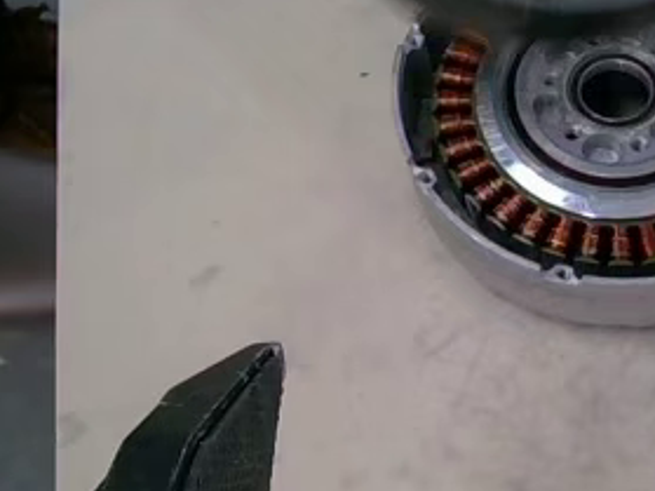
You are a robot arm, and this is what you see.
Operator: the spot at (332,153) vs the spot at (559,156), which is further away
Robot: the spot at (332,153)
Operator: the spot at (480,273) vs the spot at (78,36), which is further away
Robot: the spot at (78,36)
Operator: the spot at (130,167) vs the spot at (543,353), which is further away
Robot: the spot at (130,167)
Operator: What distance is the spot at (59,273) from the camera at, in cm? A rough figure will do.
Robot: 22cm
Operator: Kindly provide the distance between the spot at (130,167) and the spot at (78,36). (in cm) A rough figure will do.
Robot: 4cm
